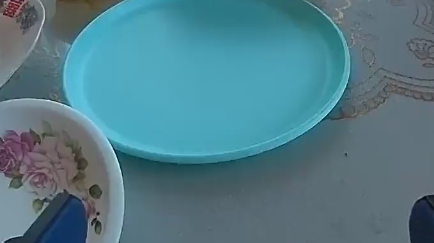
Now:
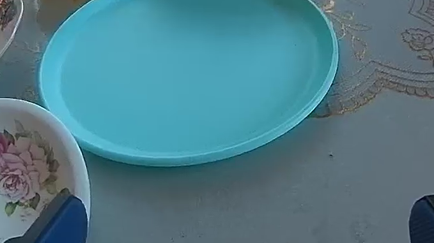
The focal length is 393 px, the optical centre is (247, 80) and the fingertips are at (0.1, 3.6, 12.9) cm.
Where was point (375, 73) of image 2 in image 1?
[384, 79]
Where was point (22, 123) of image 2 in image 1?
[50, 123]
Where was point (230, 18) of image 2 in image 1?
[246, 28]
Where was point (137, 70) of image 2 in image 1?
[159, 75]
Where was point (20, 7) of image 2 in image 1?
[41, 13]
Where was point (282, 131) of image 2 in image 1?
[300, 131]
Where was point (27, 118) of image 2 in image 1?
[55, 118]
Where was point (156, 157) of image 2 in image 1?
[182, 155]
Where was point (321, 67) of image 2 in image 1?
[335, 74]
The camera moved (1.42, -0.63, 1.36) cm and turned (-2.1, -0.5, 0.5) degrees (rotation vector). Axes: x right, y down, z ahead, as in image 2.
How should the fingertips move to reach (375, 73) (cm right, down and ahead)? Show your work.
Match in image 1: (384, 79)
Lens distortion: too large to triangulate
Depth ≈ 25.4 cm
Right of the camera ≈ 8.6 cm
Down from the camera ≈ -0.5 cm
From the fingertips = (right, down, depth) - fingertips = (8.6, -0.5, 25.4) - (0.1, 3.6, 12.9) = (8.5, -4.1, 12.5) cm
If I closed now, would that point be between the fingertips? no
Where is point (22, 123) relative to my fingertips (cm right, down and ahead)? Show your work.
Match in image 1: (50, 123)
Lens distortion: too large to triangulate
Depth ≈ 19.6 cm
Right of the camera ≈ -12.8 cm
Down from the camera ≈ 2.4 cm
From the fingertips = (right, down, depth) - fingertips = (-12.8, 2.4, 19.6) - (0.1, 3.6, 12.9) = (-12.9, -1.2, 6.7) cm
If I closed now, would that point be between the fingertips? no
